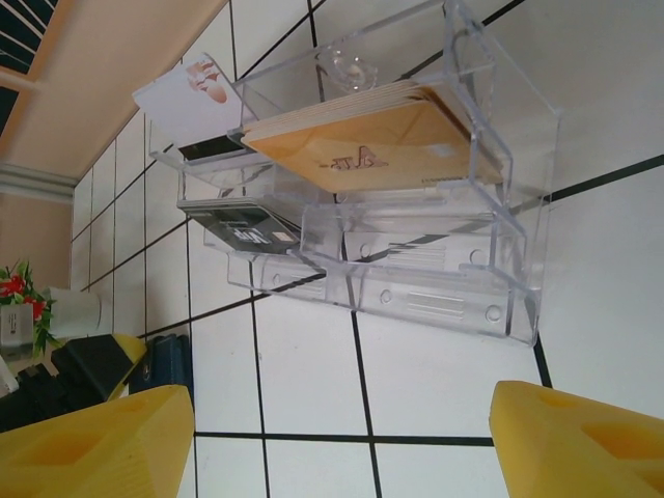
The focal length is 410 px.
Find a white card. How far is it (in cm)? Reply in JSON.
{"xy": [182, 92], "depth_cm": 20.1}
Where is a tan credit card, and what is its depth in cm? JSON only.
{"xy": [363, 145], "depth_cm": 14.3}
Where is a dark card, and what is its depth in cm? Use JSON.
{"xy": [237, 222], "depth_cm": 23.3}
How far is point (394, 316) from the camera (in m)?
0.23
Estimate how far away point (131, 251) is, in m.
0.51
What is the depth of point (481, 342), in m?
0.19
